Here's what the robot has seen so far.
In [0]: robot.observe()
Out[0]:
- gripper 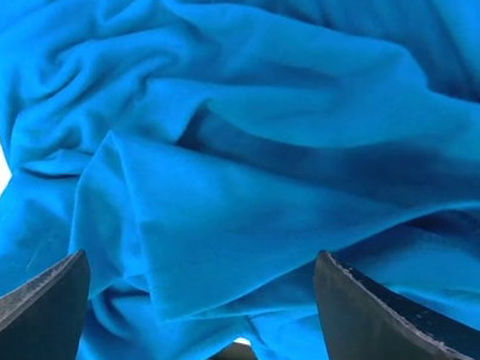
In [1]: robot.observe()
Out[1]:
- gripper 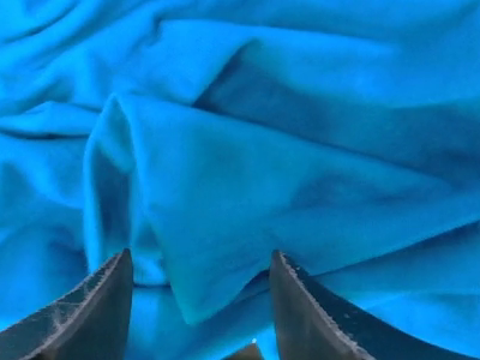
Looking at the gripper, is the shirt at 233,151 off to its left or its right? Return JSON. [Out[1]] {"value": "right"}
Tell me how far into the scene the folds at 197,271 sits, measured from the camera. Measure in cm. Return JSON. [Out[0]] {"value_cm": 16.8}
